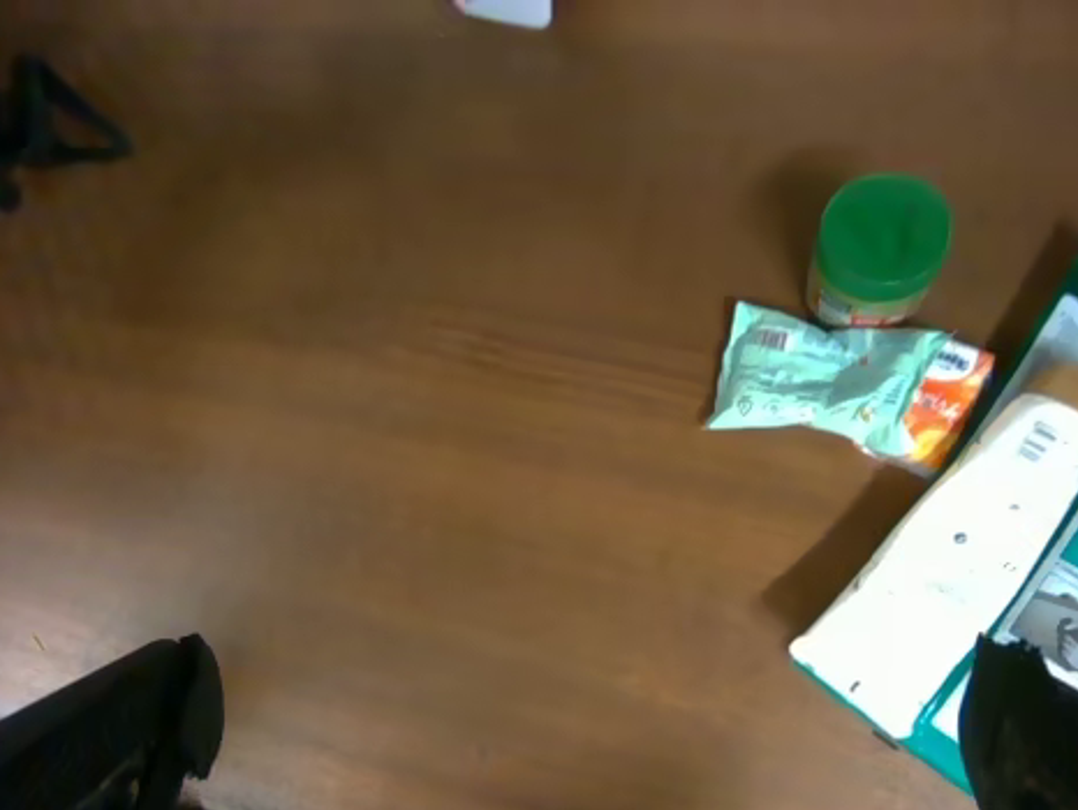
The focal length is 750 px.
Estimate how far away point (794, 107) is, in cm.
51.9
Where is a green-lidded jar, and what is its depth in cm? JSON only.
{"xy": [887, 216], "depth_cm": 39.3}
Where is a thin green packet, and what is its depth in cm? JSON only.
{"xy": [831, 380], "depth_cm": 42.7}
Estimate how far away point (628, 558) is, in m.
0.456
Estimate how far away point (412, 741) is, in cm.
45.2
